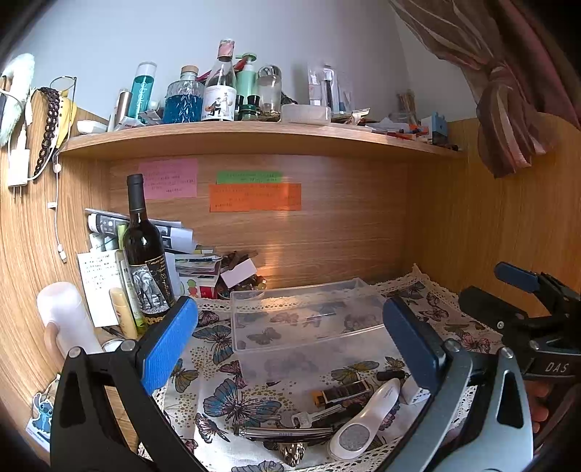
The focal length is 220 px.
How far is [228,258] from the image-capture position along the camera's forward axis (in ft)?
1.486

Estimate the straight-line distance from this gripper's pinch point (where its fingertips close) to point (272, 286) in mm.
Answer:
421

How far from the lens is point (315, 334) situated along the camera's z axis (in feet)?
1.211

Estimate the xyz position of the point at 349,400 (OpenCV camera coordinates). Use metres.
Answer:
(0.075, 0.209, 0.217)

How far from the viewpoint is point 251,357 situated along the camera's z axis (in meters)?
0.236

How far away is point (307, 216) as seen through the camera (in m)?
0.523

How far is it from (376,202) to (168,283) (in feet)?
1.689

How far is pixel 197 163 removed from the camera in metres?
0.435

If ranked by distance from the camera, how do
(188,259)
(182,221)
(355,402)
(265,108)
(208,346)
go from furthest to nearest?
(182,221) → (188,259) → (265,108) → (208,346) → (355,402)

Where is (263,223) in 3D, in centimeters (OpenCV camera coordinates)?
(-6.1, -2.6, 50.2)

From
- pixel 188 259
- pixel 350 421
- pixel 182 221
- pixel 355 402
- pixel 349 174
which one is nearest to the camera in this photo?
pixel 350 421

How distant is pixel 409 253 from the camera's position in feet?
1.855

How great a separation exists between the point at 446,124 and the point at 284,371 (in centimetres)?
59.5

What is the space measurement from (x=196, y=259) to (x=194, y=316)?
1.025 feet

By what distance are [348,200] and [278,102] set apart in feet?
0.951

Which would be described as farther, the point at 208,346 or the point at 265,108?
the point at 265,108

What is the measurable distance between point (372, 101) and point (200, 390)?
0.722 m

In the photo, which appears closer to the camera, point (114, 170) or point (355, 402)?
point (355, 402)

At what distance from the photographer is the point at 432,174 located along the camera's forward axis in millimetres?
458

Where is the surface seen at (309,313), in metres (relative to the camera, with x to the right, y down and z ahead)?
(0.038, 0.162, 0.437)

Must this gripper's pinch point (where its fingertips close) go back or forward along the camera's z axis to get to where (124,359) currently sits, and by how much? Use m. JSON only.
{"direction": "back", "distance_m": 0.080}

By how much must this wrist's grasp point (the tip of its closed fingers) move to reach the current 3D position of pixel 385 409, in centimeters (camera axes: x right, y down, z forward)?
(10.9, 16.6, 5.0)

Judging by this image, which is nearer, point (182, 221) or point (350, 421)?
point (350, 421)

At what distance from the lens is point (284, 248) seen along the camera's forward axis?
1.729 feet

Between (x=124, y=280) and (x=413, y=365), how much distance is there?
1.390 feet

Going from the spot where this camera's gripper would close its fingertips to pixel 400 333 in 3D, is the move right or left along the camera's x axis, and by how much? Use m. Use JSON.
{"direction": "right", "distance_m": 0.048}

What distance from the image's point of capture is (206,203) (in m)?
0.462
